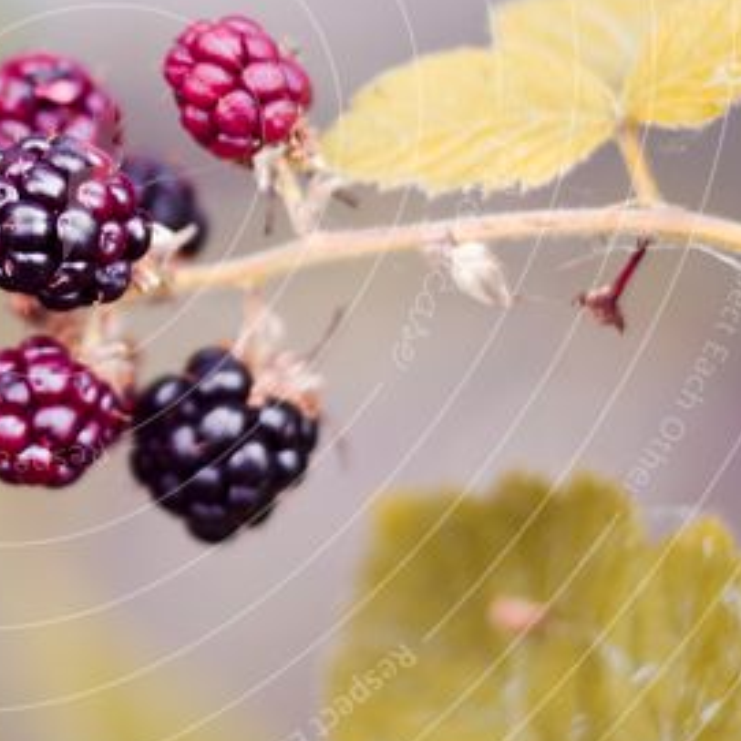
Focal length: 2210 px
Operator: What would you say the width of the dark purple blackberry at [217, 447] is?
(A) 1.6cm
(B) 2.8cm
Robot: A
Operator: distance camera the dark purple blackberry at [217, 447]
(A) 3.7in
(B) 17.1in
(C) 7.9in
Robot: C
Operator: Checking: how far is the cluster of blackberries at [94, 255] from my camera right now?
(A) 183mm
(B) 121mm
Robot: A
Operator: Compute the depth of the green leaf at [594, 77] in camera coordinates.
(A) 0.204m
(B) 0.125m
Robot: A
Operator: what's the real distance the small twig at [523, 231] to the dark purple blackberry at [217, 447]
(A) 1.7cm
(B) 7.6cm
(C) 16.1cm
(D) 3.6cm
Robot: D
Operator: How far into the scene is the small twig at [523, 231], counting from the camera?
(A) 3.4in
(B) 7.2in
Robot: B
